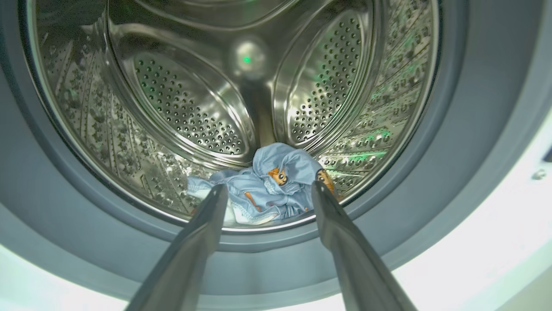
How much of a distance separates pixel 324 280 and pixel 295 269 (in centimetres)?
2.7

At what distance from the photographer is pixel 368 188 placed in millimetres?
217

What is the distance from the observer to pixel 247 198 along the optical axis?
261 mm

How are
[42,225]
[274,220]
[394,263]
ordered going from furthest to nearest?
[274,220], [394,263], [42,225]

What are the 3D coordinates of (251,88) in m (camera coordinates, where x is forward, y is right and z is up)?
(0.393, -0.042, 0.119)

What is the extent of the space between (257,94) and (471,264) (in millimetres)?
364

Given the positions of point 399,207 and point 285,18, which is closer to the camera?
point 399,207

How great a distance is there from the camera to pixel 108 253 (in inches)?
5.90

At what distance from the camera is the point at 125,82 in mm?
303

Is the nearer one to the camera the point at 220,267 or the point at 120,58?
the point at 220,267

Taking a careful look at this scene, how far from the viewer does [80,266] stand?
130 millimetres

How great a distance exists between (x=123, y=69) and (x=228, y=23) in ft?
0.555

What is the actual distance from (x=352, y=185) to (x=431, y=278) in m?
0.109

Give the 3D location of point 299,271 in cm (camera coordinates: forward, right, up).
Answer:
(19.6, 2.4, -11.1)

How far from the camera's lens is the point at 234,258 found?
0.211m

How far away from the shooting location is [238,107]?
15.84 inches

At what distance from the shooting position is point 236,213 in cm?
24.6

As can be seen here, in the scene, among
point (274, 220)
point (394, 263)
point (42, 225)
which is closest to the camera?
point (42, 225)

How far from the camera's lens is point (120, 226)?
172 millimetres

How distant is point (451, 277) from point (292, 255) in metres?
0.134

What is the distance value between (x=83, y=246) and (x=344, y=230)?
0.170 metres

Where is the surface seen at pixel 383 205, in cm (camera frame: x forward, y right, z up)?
(19.0, 10.0, -4.8)

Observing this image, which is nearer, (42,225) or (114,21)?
(42,225)
